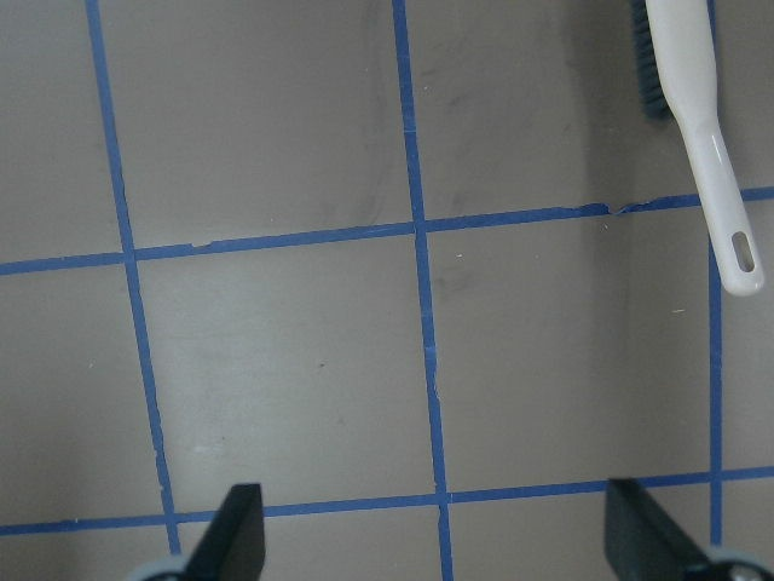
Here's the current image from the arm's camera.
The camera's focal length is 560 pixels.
[request] So how long's the handle (millimetres)? Leave out the unit.
[reply] 122
